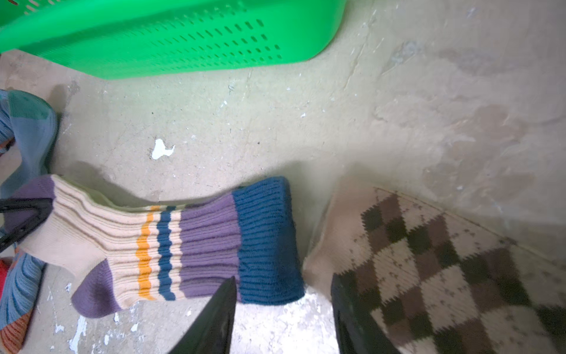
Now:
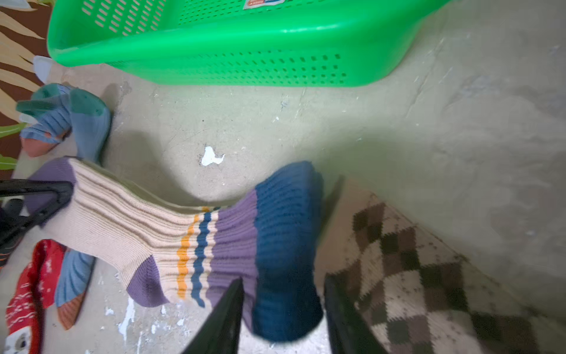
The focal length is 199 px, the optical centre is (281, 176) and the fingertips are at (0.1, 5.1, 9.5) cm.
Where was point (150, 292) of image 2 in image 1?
[99, 299]
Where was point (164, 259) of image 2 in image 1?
[120, 262]
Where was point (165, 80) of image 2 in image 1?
[112, 72]
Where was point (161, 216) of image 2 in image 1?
[110, 218]
